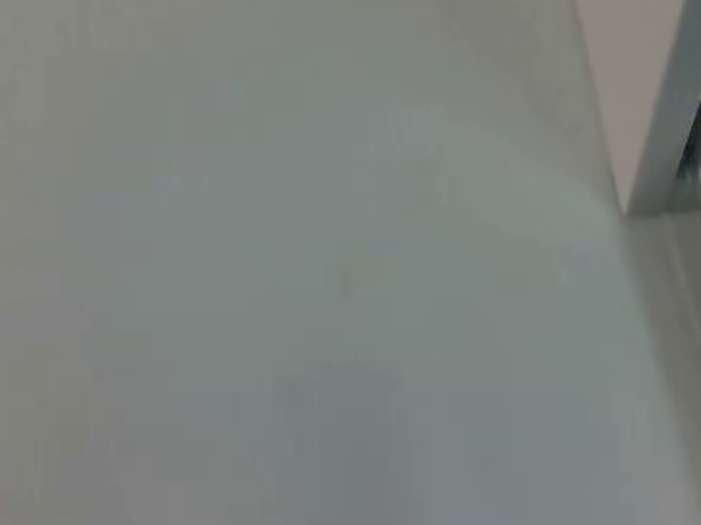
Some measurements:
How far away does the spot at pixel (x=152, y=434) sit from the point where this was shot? 41.6 centimeters
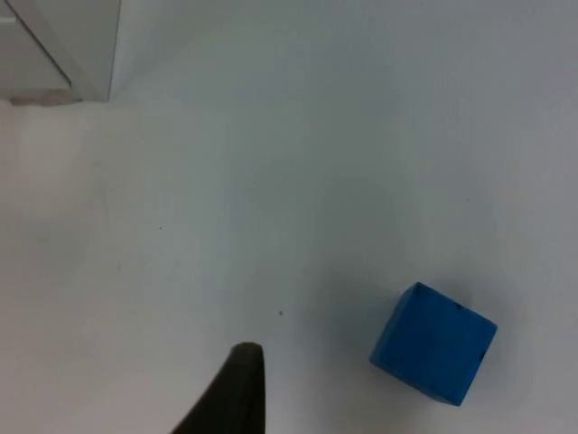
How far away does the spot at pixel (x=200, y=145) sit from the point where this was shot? 39.4 centimeters
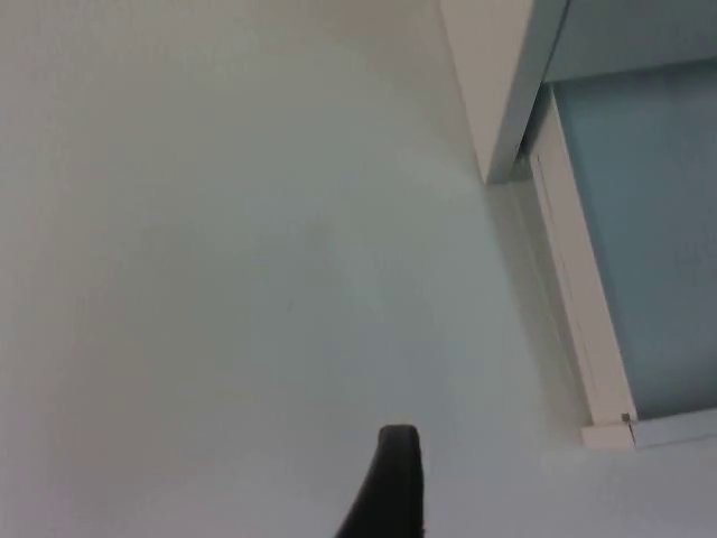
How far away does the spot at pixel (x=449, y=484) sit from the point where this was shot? 36.6 centimeters
